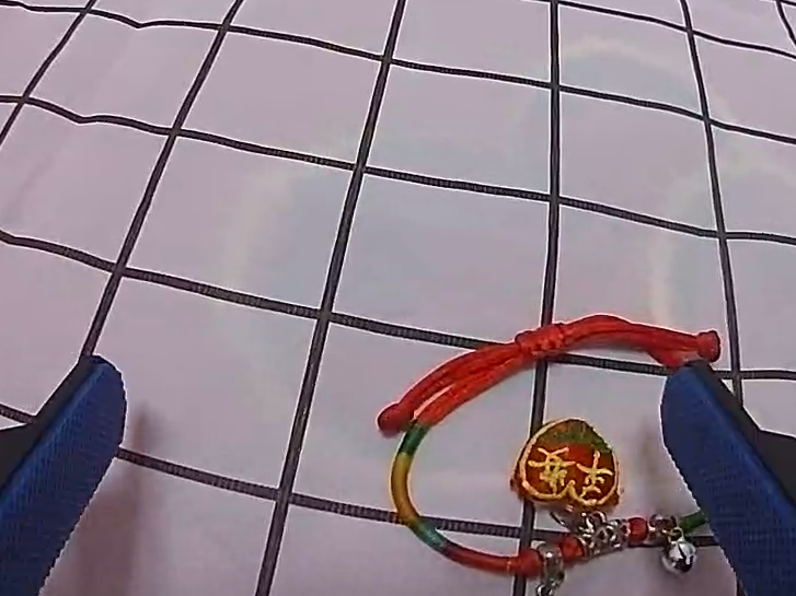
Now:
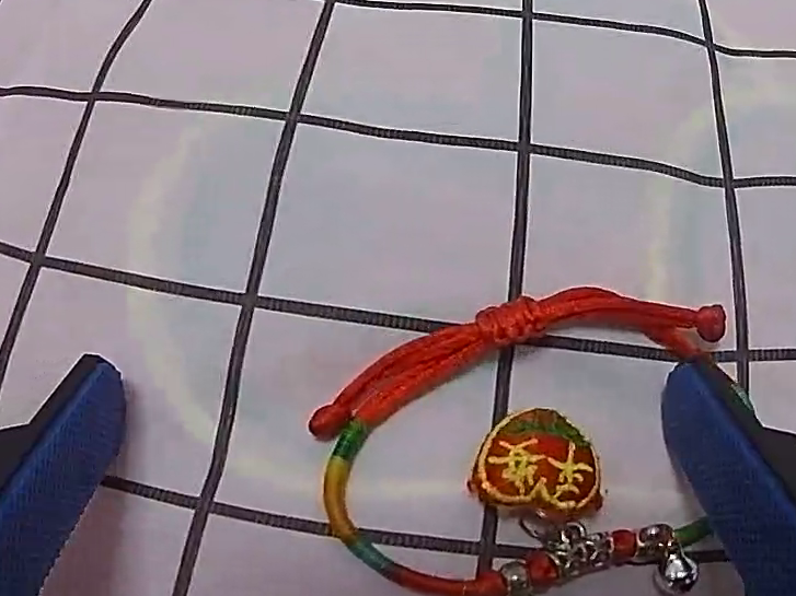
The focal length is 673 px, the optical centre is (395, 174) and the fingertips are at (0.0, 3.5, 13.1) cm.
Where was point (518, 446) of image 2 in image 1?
[553, 453]
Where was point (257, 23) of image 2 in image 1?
[321, 79]
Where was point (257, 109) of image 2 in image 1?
[327, 159]
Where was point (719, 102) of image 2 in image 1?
[714, 168]
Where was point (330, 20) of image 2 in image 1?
[386, 80]
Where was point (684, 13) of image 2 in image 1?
[685, 92]
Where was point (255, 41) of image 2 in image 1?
[320, 96]
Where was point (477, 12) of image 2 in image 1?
[513, 81]
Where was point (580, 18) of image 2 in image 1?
[599, 92]
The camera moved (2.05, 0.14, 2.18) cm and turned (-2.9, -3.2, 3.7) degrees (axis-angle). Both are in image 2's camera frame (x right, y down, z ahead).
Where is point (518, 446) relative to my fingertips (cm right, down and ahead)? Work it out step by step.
Same point in image 1: (553, 453)
Lens distortion: too large to triangulate
Estimated depth ≈ 9.4 cm
Right of the camera ≈ 1.8 cm
Down from the camera ≈ 4.1 cm
Offset = (right, down, depth) - fingertips = (1.8, 4.1, 9.4) - (0.0, 3.5, 13.1) = (1.8, 0.6, -3.7) cm
Is that point where the fingertips would close? maybe
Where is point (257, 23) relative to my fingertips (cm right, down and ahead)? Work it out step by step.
Same point in image 1: (321, 79)
Lens distortion: small
Corrected for the turn = (321, 79) rotated by (2.9, 3.2, -3.7) degrees = (351, 48)
Shift in x = 351 - 257 = 94 px
Pixels from centre = 351 - 395 = -44 px
Depth = (focal length × move right - pixels from centre × move ahead) / shift = (673 × 2.05 - (-44) × 2.18) / 94 = (1379.65 - (-95.92)) / 94 = 1475.57 / 94 = 15.7 cm
Right of the camera ≈ -3.3 cm
Down from the camera ≈ -3.7 cm
Offset = (right, down, depth) - fingertips = (-3.3, -3.7, 15.7) - (0.0, 3.5, 13.1) = (-3.3, -7.2, 2.6) cm
Is that point where the fingertips would close? no
